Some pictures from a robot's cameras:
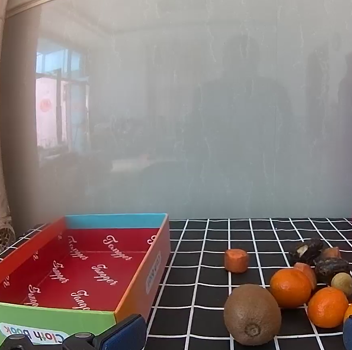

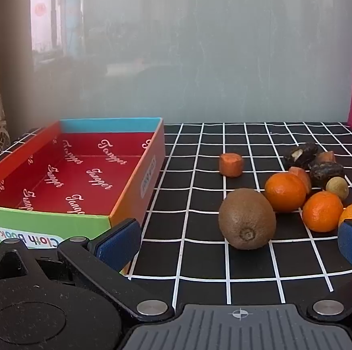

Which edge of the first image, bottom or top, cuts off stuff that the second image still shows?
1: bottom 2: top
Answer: 1
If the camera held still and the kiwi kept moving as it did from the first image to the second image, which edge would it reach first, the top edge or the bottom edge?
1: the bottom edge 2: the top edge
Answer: 2
